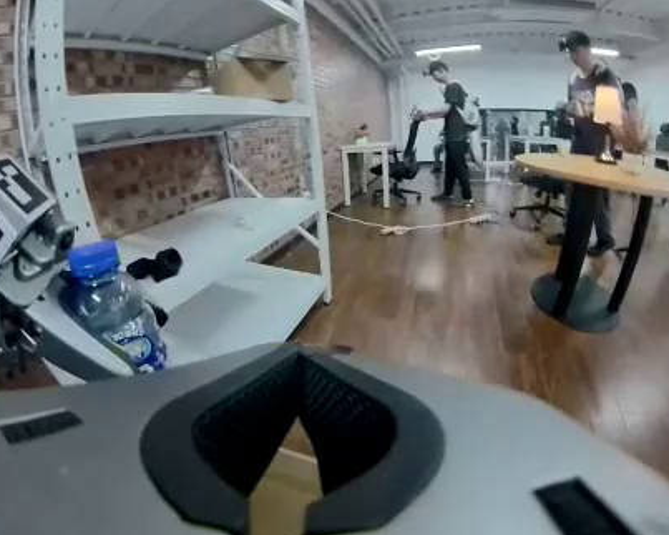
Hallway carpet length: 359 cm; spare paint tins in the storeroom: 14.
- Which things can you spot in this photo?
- I can see metal shelves, a plastic bottle with a blue cap, a cardboard box, a round table with a lamp, a white table, office chairs, a cable on the floor and some people.
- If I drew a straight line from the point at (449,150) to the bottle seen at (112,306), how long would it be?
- Around 10.8 feet, point to point.
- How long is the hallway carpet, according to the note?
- The hallway carpet is 359 cm long.
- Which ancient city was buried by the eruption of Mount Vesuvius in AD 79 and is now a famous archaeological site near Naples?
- Pompeii was buried by the eruption of Mount Vesuvius in AD 79.
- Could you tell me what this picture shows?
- It shows a wide view of a workspace with a wooden floor and brick wall, with metal shelving on the left and people standing among tables and chairs in the background.
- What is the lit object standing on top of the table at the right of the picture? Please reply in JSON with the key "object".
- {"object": "table lamp"}
